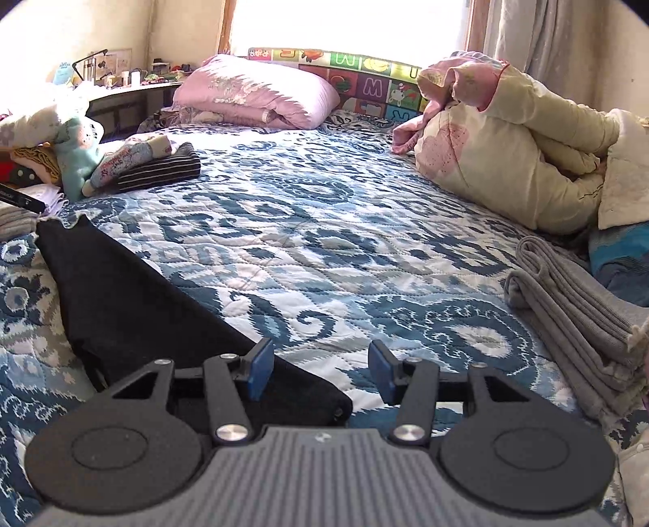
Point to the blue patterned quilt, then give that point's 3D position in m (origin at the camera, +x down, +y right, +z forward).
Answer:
(324, 243), at (-0.040, 0.006, 0.400)

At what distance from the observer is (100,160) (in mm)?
485

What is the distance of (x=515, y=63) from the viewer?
0.98 metres

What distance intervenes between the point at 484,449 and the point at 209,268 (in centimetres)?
32.8

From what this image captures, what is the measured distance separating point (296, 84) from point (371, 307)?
1.17 metres

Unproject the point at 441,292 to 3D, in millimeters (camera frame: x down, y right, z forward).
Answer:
(24, 151, 354)

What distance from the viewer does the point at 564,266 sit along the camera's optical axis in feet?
0.97

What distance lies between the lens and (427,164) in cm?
78.5

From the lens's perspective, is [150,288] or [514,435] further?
[150,288]

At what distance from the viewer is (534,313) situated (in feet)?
1.03

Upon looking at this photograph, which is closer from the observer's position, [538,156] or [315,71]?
[538,156]

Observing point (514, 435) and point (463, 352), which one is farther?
point (463, 352)

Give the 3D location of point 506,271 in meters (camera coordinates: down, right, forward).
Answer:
(-0.003, 0.299, 0.420)

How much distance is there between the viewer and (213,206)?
1.459ft

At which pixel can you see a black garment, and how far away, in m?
(134, 300), 0.220 m

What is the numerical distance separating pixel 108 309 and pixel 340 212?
383mm

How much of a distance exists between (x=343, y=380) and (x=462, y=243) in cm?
36.5

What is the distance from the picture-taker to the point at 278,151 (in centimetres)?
82.1

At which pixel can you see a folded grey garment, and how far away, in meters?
[576, 308], 0.259 meters

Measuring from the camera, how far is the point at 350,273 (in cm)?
35.9

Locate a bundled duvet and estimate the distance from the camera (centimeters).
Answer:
(519,142), 50.6 centimeters
